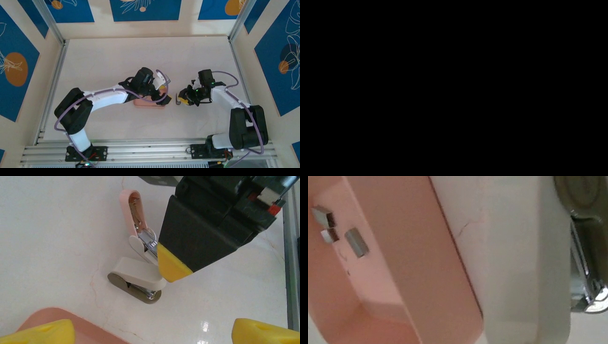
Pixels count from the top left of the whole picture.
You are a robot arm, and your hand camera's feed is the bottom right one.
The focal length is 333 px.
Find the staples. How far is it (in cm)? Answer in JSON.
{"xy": [355, 242], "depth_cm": 24.3}
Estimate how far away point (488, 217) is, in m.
0.104
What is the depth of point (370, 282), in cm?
27.2
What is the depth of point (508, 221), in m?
0.099
